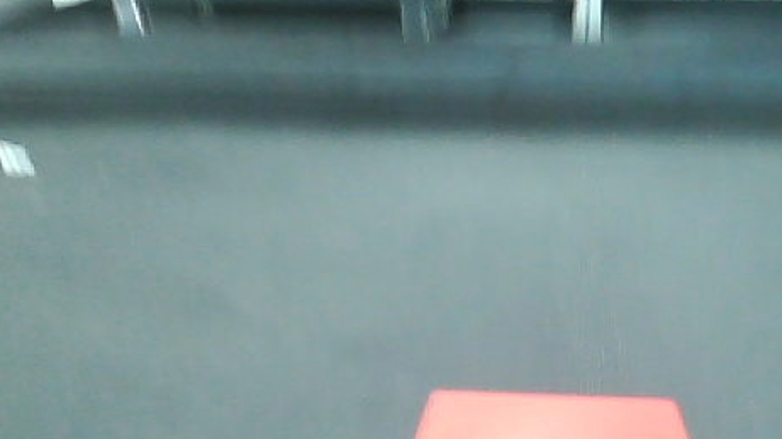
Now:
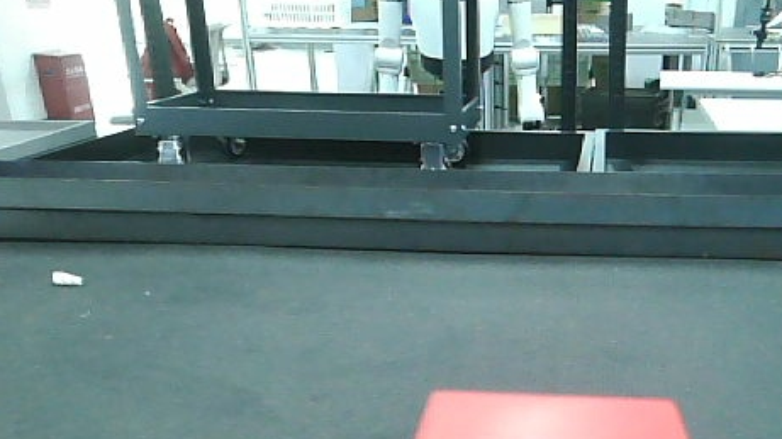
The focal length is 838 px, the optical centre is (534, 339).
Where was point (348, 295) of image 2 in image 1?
[322, 180]
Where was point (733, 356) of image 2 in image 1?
[739, 247]
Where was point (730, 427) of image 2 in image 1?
[736, 327]
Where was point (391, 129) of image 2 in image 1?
out of view
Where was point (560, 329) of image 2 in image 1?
[552, 217]
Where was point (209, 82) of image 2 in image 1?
out of view
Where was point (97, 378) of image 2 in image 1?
[49, 276]
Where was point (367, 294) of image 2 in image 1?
[342, 178]
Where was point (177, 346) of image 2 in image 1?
[135, 239]
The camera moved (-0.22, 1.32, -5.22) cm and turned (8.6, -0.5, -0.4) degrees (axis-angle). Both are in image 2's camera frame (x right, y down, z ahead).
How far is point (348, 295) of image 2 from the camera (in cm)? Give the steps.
Same point in image 1: (322, 180)
Lens distortion: small
With the camera's turn undone = (322, 180) rotated by (-8.6, 0.5, 0.4) degrees = (334, 306)
Disparity in x = 334 − 348 = -14 px
Pixels from centre = 334 − 534 = -200 px
Depth = (focal length × move right − pixels from centre × move ahead) ÷ disparity = (838 × (-0.22) − (-200) × (-5.22)) ÷ (-14) = (-184.36 − 1044) ÷ (-14) = -1228.36 ÷ (-14) = 87.7 cm
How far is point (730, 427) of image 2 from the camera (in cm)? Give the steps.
Same point in image 1: (736, 327)
Lens distortion: small
With the camera's turn undone = (736, 327) rotated by (-8.6, 0.5, 0.4) degrees = (745, 455)
Disparity in y = 455 − 427 = 28 px
Pixels from centre = 455 − 339 = 116 px
Depth = (focal length × move down − pixels from centre × move ahead) ÷ disparity = (838 × 1.32 − 116 × (-5.22)) ÷ 28 = (1106.16 − (-605.52)) ÷ 28 = 1711.68 ÷ 28 = 61.1 cm
